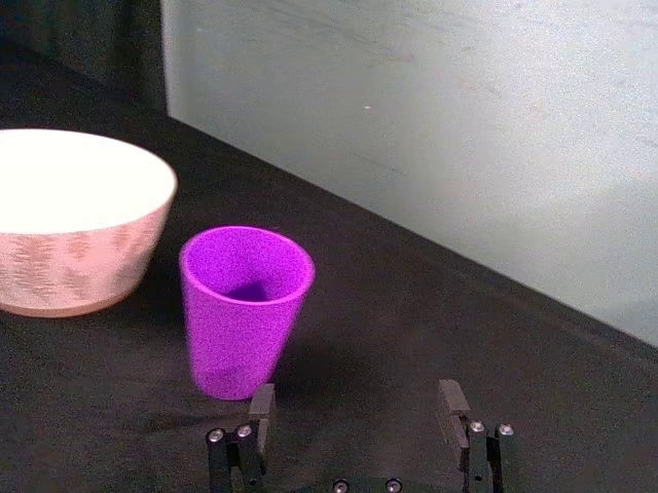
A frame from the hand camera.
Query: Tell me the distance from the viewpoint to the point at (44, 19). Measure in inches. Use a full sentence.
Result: The camera sees the point at (44, 19) at a depth of 29.7 inches.
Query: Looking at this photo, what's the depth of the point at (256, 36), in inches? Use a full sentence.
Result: The distance between the lens and the point at (256, 36) is 30.7 inches.
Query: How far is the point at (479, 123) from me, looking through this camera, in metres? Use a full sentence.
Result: Measured from the camera, the point at (479, 123) is 0.653 metres away.
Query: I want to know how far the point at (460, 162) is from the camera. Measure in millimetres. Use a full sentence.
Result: The point at (460, 162) appears at a camera distance of 690 millimetres.
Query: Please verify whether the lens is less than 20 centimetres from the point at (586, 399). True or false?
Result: False.
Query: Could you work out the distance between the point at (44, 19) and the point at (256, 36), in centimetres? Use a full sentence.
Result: The segment joining the point at (44, 19) and the point at (256, 36) has a length of 39.5 centimetres.
